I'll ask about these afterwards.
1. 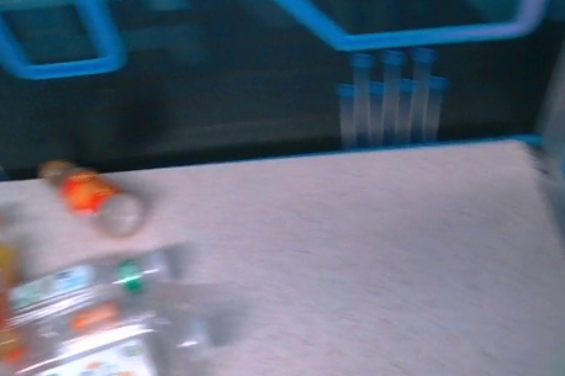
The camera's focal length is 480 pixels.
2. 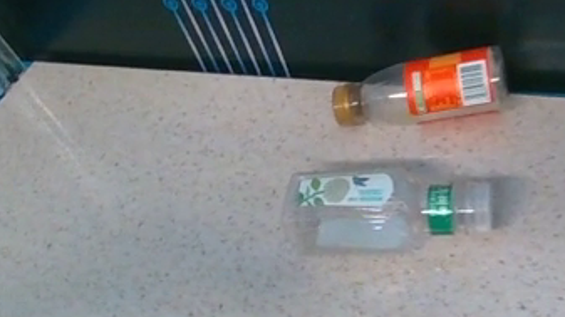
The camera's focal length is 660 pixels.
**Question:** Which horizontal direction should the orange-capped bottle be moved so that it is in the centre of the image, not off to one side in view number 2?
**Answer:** left

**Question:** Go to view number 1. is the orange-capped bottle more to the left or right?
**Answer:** left

